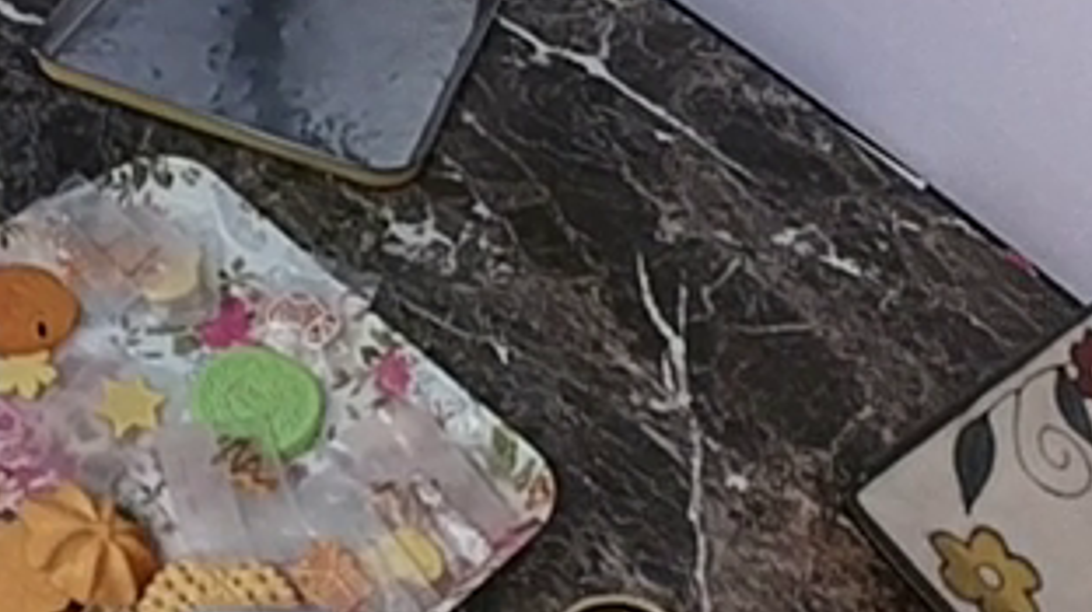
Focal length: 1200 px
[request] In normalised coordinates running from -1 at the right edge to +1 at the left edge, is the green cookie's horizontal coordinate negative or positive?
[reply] positive
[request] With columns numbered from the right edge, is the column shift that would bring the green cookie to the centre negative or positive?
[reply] negative
